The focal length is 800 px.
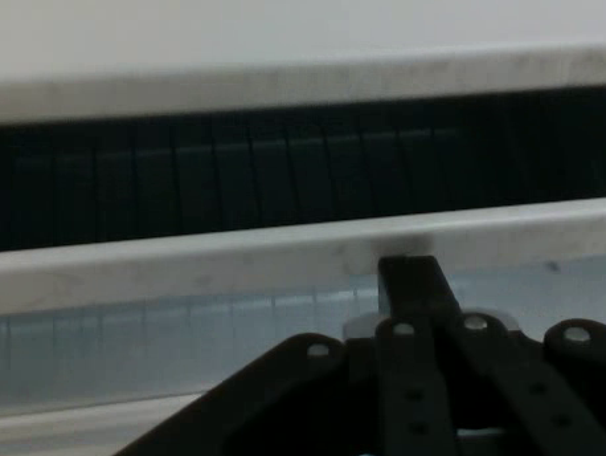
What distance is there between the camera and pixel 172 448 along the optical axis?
11.6 centimetres

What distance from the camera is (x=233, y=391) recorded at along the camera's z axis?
13.1 centimetres

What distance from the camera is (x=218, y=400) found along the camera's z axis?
12.9 cm

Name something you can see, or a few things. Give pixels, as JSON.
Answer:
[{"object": "door glass", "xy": [62, 345]}]

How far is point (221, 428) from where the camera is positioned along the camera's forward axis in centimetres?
12.1

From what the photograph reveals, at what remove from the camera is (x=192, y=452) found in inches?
4.53

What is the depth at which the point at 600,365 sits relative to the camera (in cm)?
14.0

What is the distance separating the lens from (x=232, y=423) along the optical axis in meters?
0.122
